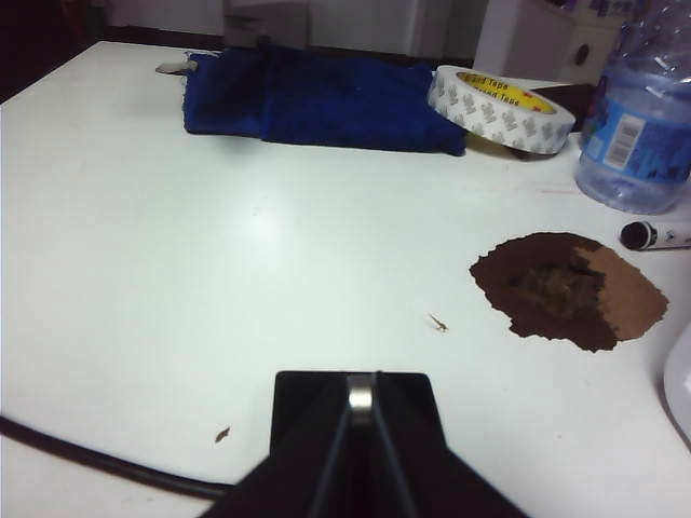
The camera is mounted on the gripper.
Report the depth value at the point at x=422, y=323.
21.0 centimetres
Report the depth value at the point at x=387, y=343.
19.8 centimetres
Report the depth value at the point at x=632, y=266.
26.9 centimetres
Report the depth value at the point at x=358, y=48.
359.5 centimetres
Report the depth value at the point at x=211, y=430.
15.7 centimetres
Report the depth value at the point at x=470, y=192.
31.8 centimetres
